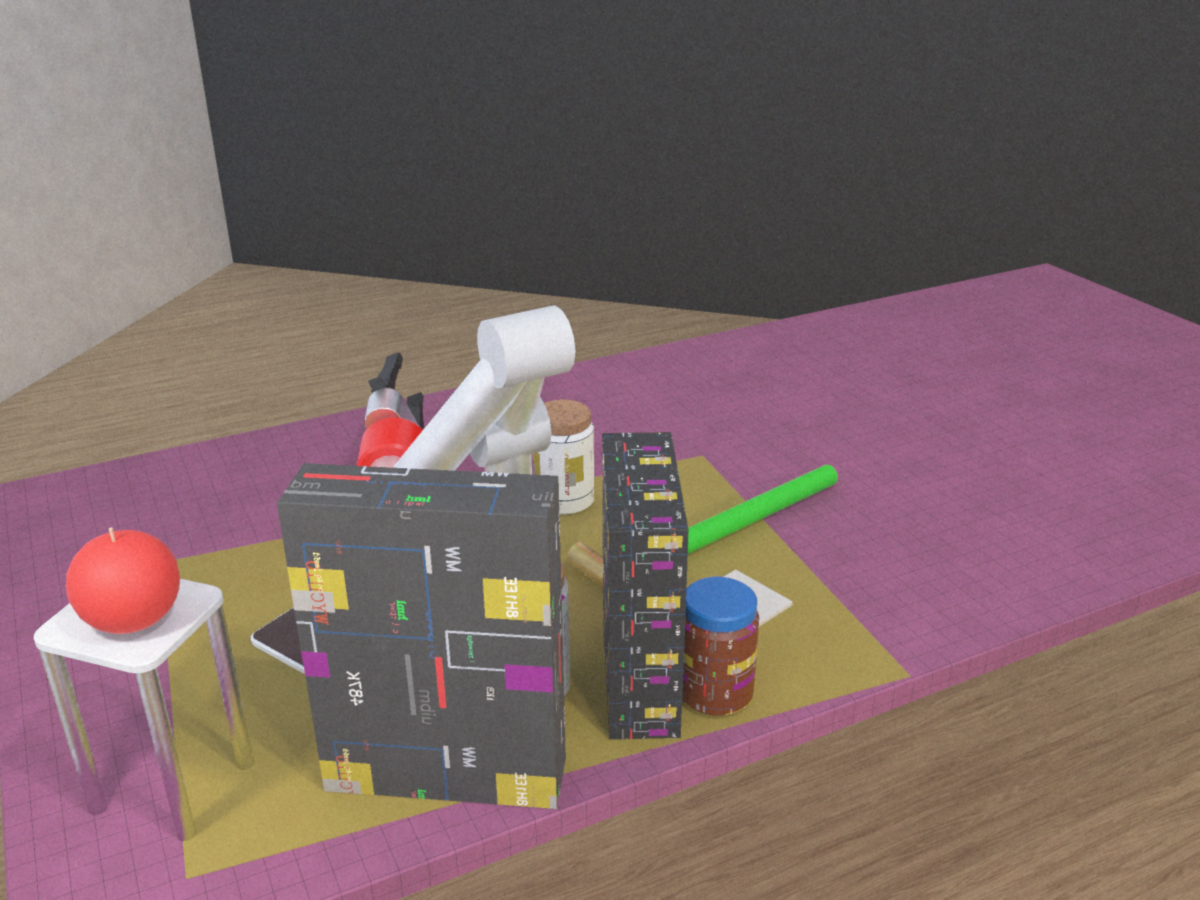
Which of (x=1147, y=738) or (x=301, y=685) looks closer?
(x=301, y=685)

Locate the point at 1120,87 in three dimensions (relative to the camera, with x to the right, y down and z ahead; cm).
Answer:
(154.1, -107.3, 340.7)

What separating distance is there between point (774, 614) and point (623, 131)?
303.8cm

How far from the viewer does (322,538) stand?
803 mm

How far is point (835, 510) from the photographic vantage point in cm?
129.3

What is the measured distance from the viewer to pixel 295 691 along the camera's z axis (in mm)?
1030

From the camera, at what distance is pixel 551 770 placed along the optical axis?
2.909 ft

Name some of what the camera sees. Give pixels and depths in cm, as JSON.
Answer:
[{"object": "box", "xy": [430, 630], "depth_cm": 83.2}]

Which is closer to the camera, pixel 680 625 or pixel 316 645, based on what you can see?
pixel 316 645

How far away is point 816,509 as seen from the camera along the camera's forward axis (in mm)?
1295

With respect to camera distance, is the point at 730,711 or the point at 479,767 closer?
the point at 479,767

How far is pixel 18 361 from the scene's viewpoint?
3558 mm

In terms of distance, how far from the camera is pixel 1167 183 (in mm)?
3493

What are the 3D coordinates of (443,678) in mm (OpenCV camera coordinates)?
(-116, 169, 853)

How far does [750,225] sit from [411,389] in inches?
50.72

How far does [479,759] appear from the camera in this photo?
889 millimetres

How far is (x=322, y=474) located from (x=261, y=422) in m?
2.69

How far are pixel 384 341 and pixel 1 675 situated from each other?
9.554ft
